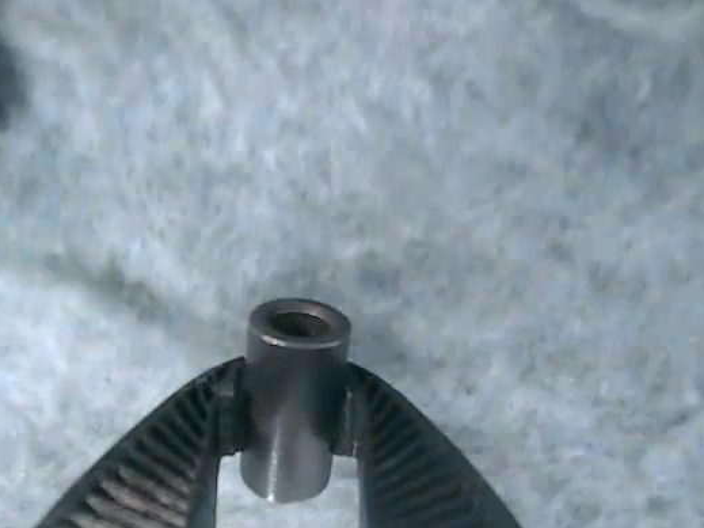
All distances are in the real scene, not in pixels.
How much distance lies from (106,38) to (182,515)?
0.263 feet

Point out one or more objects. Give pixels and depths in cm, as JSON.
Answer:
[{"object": "sleeve", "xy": [290, 430], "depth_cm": 10.9}]

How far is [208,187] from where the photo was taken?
11.5 cm

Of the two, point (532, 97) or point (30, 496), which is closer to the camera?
point (532, 97)

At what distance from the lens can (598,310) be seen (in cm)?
12.5

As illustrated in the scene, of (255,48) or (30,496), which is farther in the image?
(30,496)

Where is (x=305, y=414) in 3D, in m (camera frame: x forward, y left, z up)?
(0.108, 0.008, -0.027)

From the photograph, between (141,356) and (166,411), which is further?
(141,356)

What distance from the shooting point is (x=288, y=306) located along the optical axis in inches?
4.49

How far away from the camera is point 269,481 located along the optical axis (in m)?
0.113

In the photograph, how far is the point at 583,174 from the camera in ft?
0.382

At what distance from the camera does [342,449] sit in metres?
0.113

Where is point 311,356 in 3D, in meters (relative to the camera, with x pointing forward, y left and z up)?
(0.103, 0.007, -0.016)

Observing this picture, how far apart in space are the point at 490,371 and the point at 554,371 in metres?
0.013

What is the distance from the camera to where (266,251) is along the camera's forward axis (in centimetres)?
11.9

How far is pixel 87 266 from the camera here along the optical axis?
119 mm

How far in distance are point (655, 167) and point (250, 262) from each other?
0.078m

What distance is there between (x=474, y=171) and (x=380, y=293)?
0.097 ft
